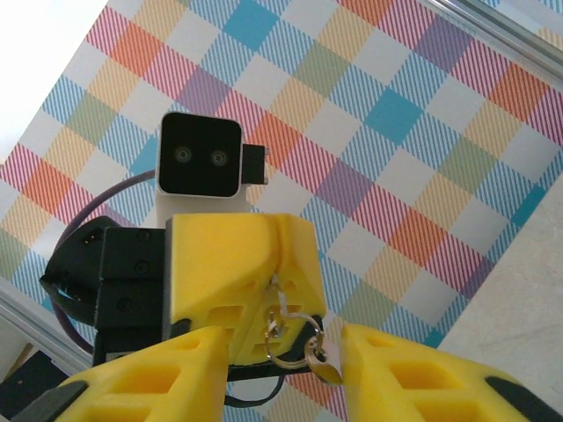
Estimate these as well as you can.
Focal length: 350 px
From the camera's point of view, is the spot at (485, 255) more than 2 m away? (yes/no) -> No.
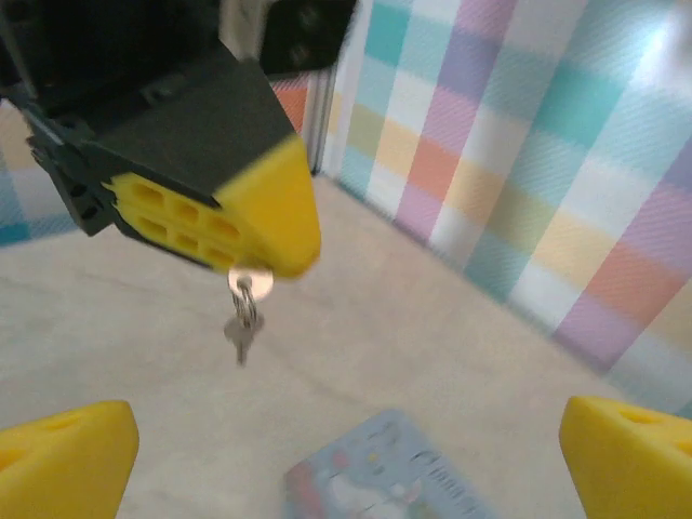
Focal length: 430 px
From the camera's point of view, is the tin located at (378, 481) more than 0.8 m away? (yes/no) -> No.
